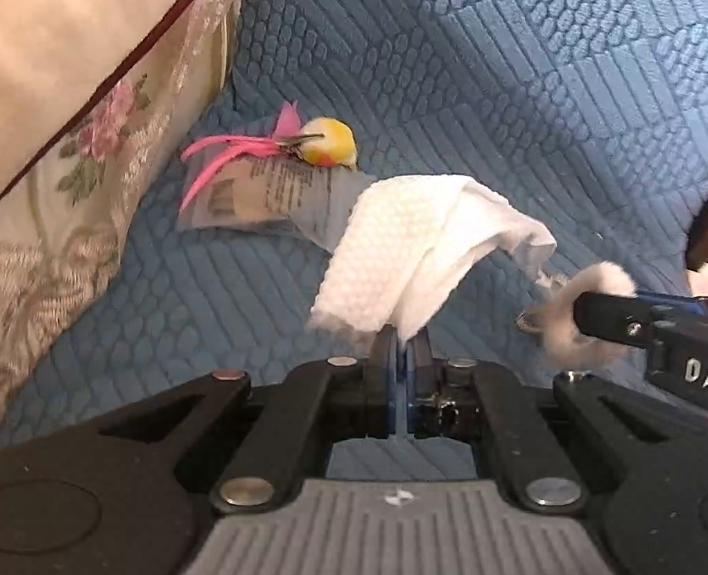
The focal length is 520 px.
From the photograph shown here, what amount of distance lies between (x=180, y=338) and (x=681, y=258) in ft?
1.129

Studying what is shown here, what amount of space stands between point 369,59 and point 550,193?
15.6cm

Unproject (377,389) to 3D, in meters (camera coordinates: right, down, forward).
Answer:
(0.005, 0.021, 0.107)

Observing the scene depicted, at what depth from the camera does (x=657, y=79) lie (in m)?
0.272

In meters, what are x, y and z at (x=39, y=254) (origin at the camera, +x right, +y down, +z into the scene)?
(-0.134, -0.009, 0.192)

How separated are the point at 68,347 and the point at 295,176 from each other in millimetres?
157

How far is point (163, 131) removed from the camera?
0.774 ft

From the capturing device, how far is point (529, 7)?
0.266 meters

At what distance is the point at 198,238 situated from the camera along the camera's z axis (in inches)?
10.33

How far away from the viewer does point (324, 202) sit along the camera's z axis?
29.1 cm

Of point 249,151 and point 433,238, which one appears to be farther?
point 249,151

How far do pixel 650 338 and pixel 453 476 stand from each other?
10.9 centimetres

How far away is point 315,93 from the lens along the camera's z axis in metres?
0.327

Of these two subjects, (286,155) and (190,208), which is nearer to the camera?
(190,208)

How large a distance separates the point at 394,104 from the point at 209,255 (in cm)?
16.1

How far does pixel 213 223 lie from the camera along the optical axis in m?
0.263

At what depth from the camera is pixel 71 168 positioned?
0.198 m

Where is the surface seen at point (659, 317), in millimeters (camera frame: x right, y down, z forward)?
(97, 12, 148)

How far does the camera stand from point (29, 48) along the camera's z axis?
135mm

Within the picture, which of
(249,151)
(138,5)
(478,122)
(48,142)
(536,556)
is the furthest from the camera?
(478,122)

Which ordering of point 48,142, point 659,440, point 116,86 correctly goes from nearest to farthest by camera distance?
point 659,440 → point 48,142 → point 116,86

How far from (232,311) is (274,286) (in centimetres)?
2.6

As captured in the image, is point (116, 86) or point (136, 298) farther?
point (136, 298)
